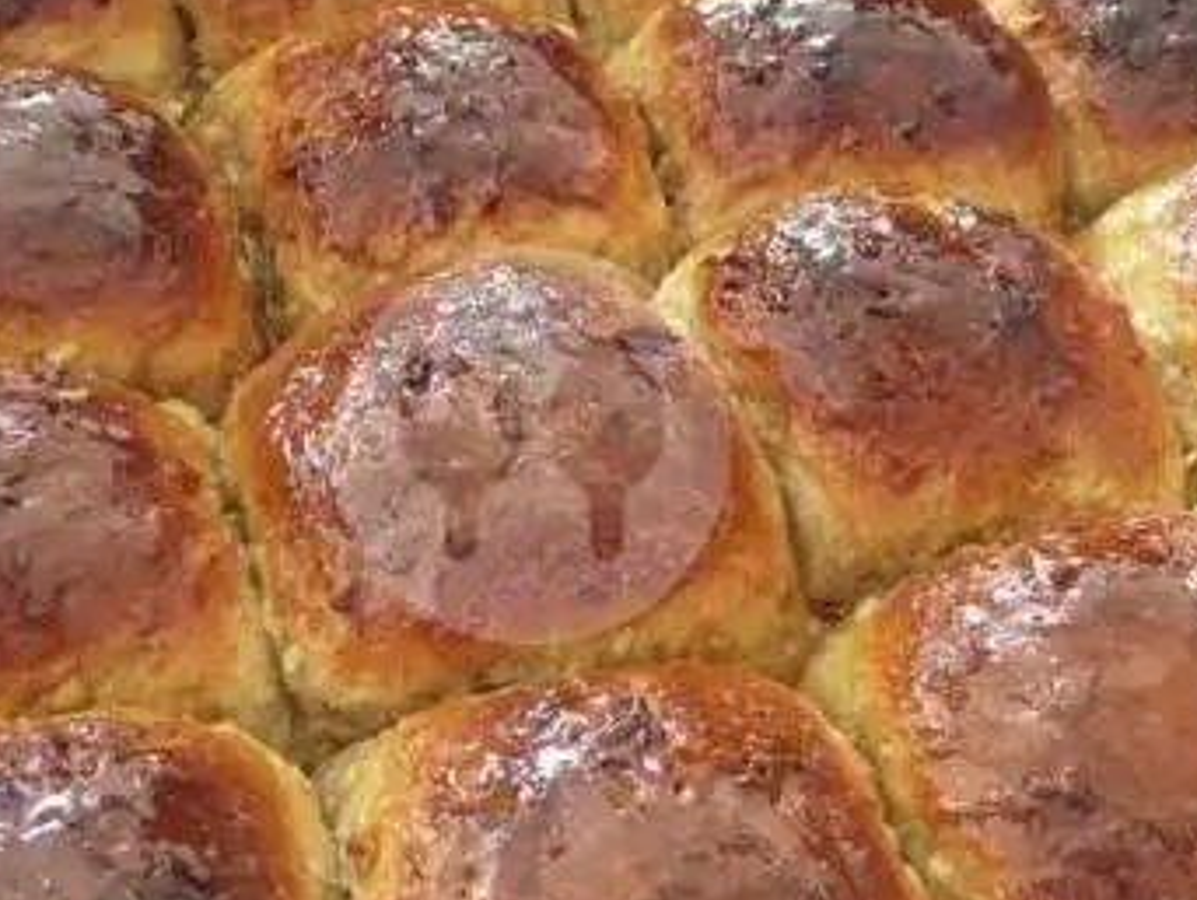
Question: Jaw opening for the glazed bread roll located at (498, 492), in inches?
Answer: 2.8 in

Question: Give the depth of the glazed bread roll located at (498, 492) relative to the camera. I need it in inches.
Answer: 17.3 in

